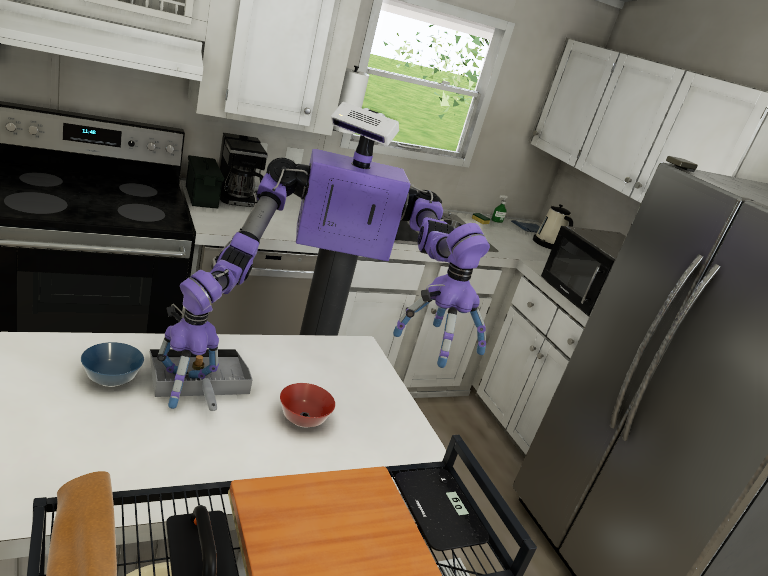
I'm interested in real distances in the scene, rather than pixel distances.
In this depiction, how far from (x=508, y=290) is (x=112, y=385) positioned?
2276 millimetres

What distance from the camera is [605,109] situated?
3.097m

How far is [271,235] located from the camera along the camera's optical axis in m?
2.685

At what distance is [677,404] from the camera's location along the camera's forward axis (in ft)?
6.921

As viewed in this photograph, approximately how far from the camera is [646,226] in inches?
88.94

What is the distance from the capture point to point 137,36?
235.3 cm

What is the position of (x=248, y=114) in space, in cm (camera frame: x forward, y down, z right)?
(265.5, -74.7, -58.4)

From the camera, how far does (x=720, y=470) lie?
6.428ft

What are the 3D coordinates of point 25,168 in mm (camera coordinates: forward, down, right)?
(2643, -513, -1538)

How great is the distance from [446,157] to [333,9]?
115.5cm

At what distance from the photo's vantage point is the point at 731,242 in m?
1.961

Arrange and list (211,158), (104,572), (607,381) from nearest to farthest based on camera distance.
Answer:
1. (104,572)
2. (607,381)
3. (211,158)

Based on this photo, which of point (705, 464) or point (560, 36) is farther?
point (560, 36)

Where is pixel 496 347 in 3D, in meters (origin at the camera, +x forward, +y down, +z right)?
(3.391, 0.327, 0.619)

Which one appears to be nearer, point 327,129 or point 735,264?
point 735,264

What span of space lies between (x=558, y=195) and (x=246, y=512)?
320.2 cm

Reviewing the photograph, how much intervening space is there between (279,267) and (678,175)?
5.354 feet

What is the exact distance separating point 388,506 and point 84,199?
6.461 ft

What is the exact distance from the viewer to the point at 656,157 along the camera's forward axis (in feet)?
9.207

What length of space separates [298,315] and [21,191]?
4.069 ft

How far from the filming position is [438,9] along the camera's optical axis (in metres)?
3.069

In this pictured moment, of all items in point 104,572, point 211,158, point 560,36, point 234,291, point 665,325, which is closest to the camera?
point 104,572
